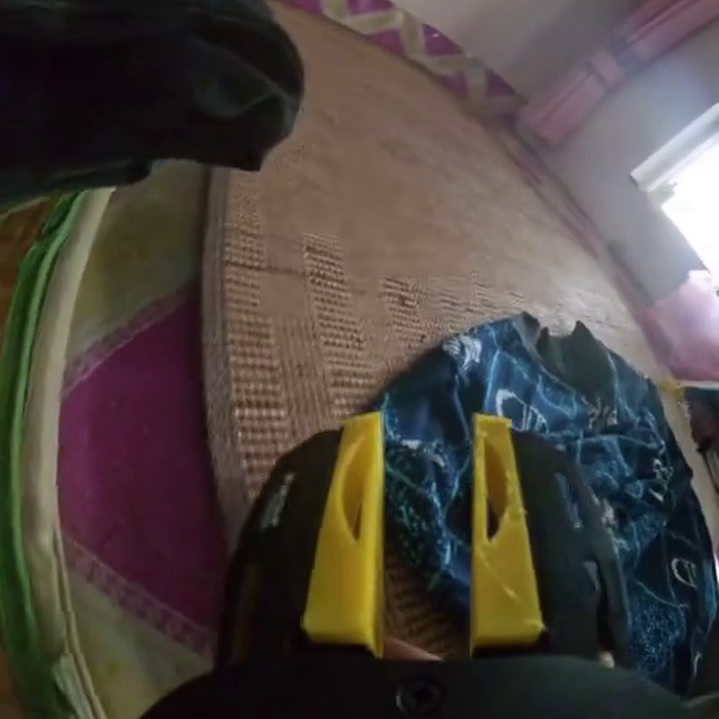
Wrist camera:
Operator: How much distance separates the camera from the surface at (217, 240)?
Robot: ~311 mm
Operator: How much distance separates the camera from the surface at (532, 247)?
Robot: ~723 mm
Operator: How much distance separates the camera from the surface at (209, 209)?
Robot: ~326 mm
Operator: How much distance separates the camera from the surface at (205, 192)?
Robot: ~337 mm
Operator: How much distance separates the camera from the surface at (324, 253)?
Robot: ~359 mm
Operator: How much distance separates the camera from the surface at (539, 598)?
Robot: ~55 mm
